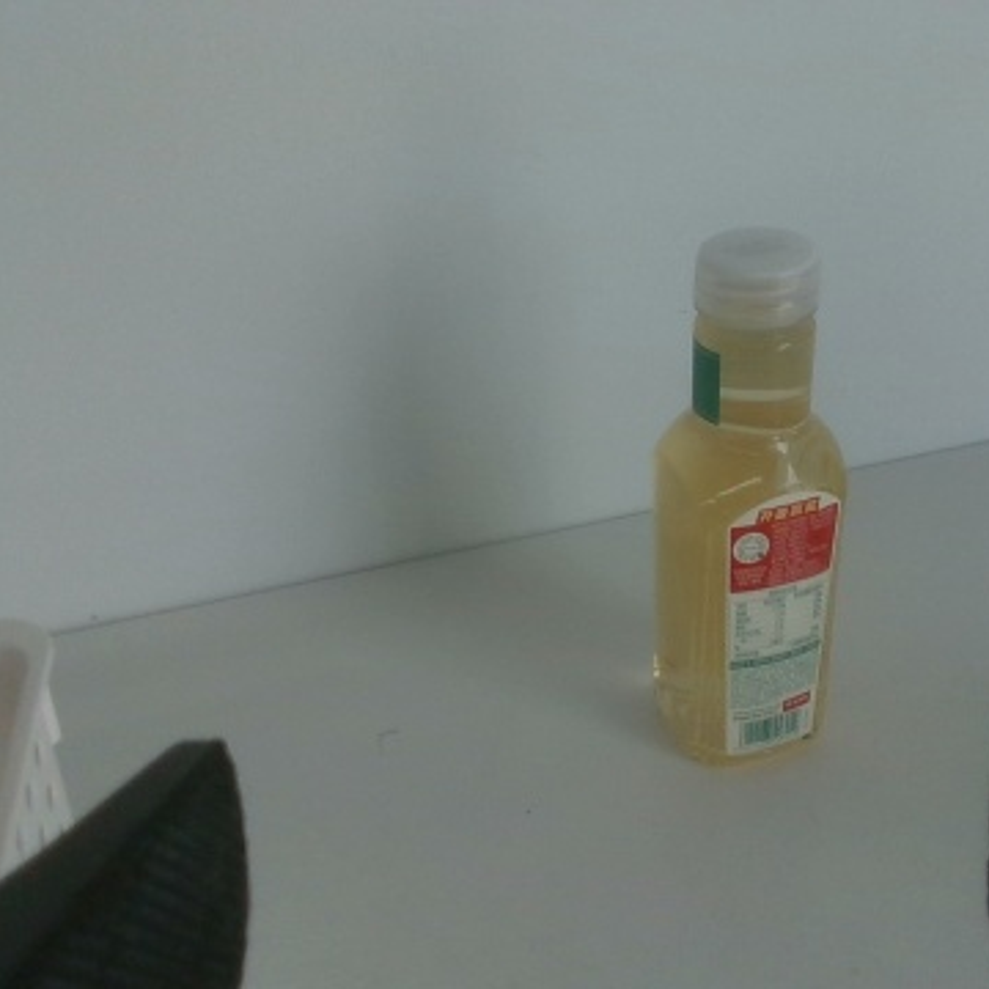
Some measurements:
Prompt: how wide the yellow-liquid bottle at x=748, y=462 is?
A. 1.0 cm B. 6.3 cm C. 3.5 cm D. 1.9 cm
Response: B

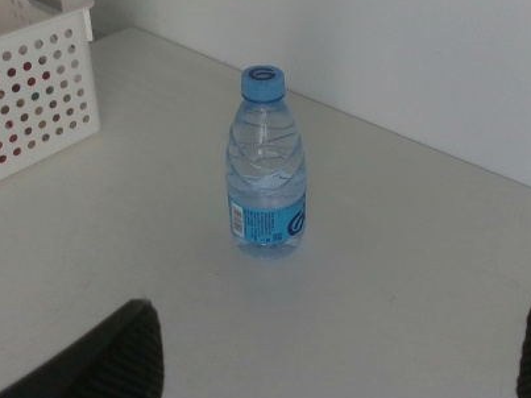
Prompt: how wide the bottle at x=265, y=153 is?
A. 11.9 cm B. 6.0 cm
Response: B

